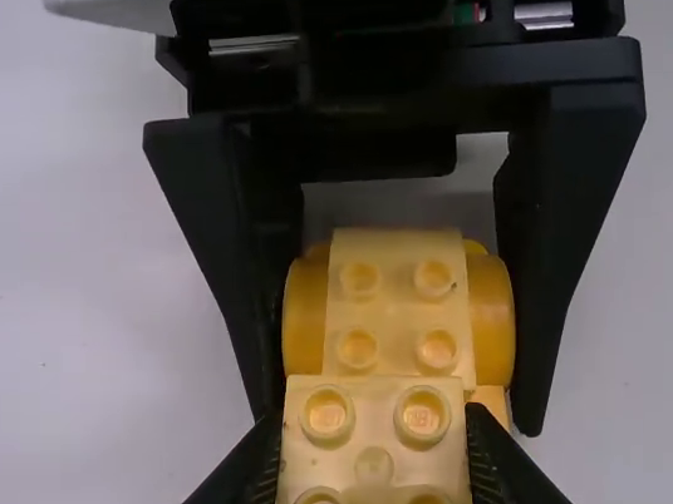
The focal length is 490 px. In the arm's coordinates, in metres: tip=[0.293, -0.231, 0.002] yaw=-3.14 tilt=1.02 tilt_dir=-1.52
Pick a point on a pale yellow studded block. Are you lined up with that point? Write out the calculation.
Pale yellow studded block: pixel (372, 463)
Where the gripper would land if it went straight down: (374, 434)
Offset right in the picture ≈ 0.001 m
Offset up in the picture ≈ -0.007 m
Picture right, in the arm's axes = (cos(yaw), sin(yaw)) = (cos(-3.14), sin(-3.14)) = (-1.000, -0.002)
Picture up, in the arm's axes = (-sin(yaw), cos(yaw)) = (0.002, -1.000)
Move = offset right × picture right + offset up × picture up = 0.001 × (-1.000, -0.002) + (-0.007) × (0.002, -1.000) = (-0.001, 0.007) m
Goal = tip + move = (0.293, -0.231) + (-0.001, 0.007) = (0.292, -0.224) m
Length of the move = √((-0.001)² + 0.007²) = 0.007 m
Lined up (within 0.02 m)? 0.007 < 0.02, so yes
